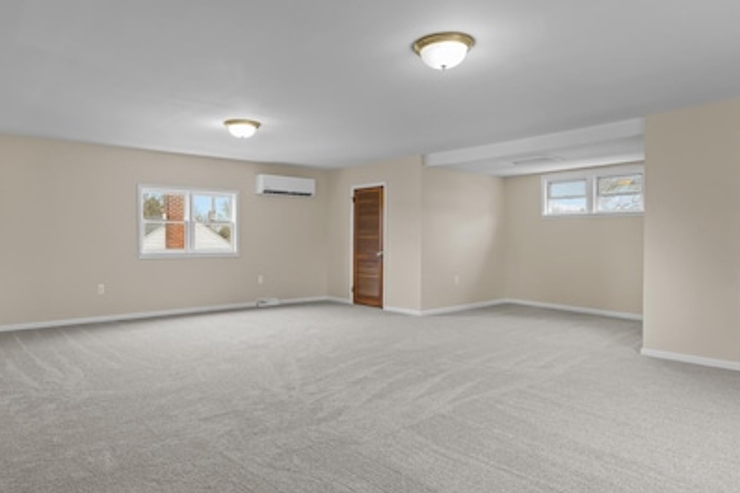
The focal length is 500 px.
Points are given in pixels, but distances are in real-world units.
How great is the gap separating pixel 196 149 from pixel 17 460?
200 inches

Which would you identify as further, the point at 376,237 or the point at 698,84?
the point at 376,237

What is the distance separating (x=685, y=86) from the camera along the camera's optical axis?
421 centimetres

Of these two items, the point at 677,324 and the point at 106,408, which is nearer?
the point at 106,408

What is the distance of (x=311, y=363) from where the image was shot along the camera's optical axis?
15.1ft

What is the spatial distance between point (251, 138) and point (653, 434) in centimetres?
507

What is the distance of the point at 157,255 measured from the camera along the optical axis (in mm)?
7048

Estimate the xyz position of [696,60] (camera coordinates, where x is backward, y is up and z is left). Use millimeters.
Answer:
(-3593, 1294, -2256)

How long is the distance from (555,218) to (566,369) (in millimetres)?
4407

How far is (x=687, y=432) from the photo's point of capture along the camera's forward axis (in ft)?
10.2

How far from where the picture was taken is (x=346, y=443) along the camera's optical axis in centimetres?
284

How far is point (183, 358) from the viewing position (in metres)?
4.71

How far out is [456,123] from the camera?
5489 millimetres

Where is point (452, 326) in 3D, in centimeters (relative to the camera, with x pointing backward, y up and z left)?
(-664, -104, -106)

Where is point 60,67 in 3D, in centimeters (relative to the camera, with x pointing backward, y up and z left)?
(-356, 131, 227)

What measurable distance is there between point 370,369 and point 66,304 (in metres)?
4.35

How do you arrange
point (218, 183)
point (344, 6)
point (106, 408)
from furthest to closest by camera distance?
point (218, 183) > point (106, 408) > point (344, 6)

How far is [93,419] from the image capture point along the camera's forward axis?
3.12 meters

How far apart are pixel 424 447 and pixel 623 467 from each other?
1.00 meters

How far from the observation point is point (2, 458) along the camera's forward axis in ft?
8.35

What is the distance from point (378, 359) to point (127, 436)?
95.1 inches

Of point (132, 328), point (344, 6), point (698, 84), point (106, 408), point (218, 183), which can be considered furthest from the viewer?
point (218, 183)

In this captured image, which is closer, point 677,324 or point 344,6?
point 344,6
